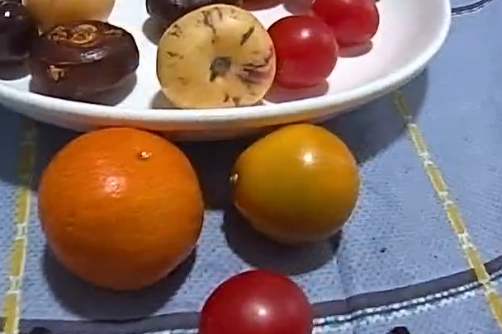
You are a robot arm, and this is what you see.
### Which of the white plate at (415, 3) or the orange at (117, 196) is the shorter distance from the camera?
the orange

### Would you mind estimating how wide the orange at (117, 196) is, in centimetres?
4.4 centimetres

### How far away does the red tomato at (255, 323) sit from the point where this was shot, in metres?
0.123 metres

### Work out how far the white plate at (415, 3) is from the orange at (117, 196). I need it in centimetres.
18.7 centimetres

